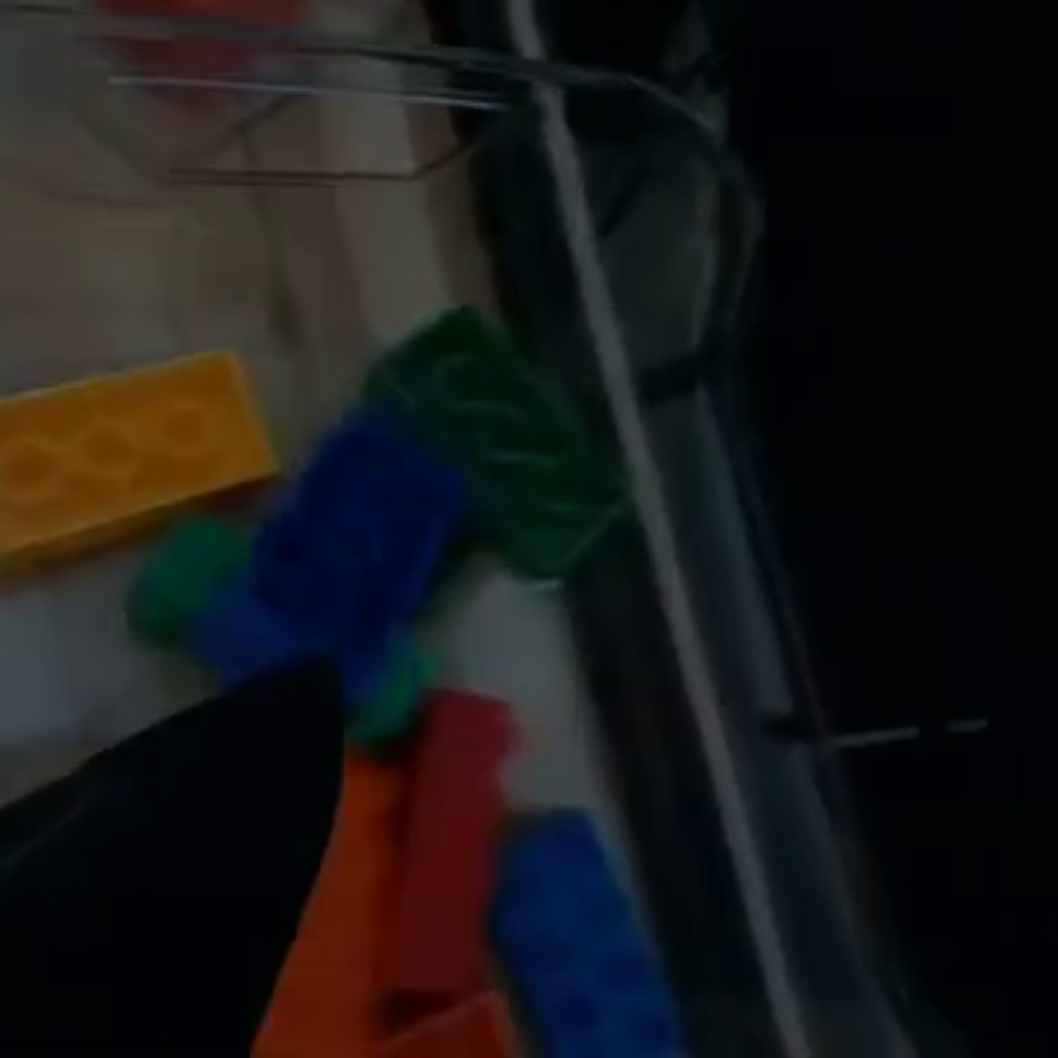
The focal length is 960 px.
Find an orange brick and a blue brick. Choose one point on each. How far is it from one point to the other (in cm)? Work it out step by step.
Orange brick: pixel (72, 459), depth: about 19.6 cm
Blue brick: pixel (568, 941), depth: about 22.0 cm
Offset across the image: about 15.1 cm
Depth offset = 22.0 - 19.6 = 2.4 cm
Distance = sqrt(offset across the image^2 + depth offset^2) = sqrt(15.1^2 + 2.4^2) = 15.3 cm
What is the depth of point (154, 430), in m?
0.21
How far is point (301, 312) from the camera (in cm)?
26.1
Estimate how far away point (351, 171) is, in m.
0.28
